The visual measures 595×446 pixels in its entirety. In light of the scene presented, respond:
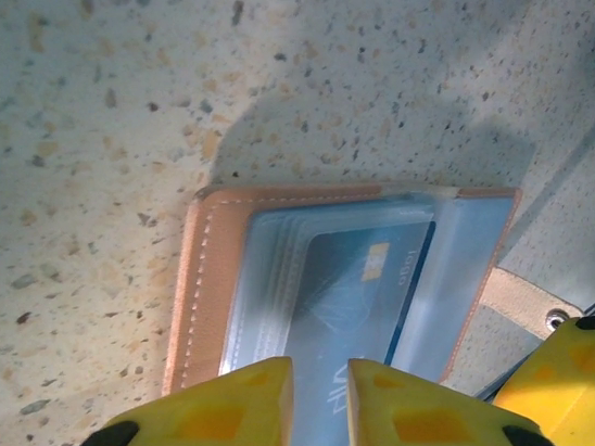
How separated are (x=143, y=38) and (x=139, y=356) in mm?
64

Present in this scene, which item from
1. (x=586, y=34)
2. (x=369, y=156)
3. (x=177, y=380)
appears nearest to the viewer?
(x=177, y=380)

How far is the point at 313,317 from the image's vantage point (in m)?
0.106

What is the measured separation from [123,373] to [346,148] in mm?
74

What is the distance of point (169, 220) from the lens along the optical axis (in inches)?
3.32

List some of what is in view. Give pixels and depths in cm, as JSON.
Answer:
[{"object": "speckled table", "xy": [97, 96], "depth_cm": 6.7}]

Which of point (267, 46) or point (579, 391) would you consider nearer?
point (267, 46)

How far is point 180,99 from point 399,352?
114 mm

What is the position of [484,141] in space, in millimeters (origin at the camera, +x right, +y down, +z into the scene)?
(72, -31, 159)

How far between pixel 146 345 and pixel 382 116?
0.082 m

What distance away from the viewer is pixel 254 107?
8.7 centimetres

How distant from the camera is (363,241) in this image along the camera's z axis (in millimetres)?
107

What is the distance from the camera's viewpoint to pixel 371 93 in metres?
0.108

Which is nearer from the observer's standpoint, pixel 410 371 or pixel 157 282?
pixel 157 282

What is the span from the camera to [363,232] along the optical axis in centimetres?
10.5

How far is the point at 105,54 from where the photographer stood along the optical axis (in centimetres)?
6.6

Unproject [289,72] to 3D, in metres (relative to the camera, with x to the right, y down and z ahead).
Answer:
(-0.002, -0.032, 0.089)

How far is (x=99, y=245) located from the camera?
77mm
